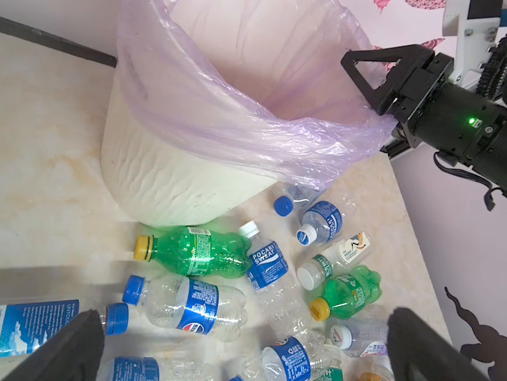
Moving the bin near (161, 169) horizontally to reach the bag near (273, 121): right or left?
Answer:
right
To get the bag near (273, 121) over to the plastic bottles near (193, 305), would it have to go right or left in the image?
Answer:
left
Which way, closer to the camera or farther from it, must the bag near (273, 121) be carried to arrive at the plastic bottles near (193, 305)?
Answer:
farther
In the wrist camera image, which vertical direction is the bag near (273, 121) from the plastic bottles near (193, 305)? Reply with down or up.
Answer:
up
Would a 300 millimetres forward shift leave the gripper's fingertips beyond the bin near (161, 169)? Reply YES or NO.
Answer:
YES
